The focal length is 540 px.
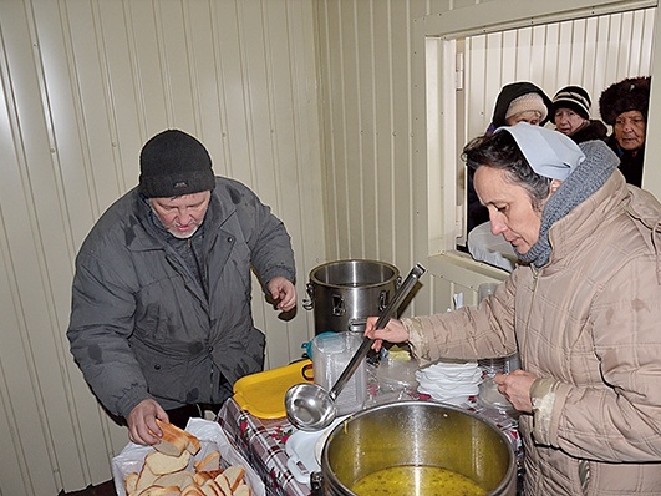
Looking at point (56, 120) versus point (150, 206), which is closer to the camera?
point (150, 206)

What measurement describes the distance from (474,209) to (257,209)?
0.97 meters

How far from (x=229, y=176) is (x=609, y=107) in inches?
70.2

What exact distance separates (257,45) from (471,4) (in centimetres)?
123

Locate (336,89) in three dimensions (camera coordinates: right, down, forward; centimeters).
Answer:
(3, -82, 275)

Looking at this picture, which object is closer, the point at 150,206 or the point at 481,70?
the point at 150,206

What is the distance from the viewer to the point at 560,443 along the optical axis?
0.99 m

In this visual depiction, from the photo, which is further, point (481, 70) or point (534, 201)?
point (481, 70)

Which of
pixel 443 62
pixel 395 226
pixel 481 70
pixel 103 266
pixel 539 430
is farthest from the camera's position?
pixel 481 70

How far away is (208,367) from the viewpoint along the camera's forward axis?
2035mm

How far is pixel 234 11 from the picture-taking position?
2609 mm

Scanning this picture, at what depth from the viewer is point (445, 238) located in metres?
2.29

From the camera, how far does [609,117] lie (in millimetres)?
2239

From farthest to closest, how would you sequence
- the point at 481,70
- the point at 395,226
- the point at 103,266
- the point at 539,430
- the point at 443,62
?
1. the point at 481,70
2. the point at 395,226
3. the point at 443,62
4. the point at 103,266
5. the point at 539,430

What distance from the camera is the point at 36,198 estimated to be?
2.37 m

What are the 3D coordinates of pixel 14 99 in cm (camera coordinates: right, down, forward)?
(-133, -62, 226)

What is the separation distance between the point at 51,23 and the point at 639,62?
2909 millimetres

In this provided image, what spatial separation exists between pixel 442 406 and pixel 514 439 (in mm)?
244

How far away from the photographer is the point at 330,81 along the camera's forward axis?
2.79 metres

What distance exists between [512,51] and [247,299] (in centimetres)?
208

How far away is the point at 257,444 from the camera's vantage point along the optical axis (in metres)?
1.42

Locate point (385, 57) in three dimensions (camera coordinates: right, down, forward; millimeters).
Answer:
(241, -834, 2350)

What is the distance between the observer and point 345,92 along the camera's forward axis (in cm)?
269
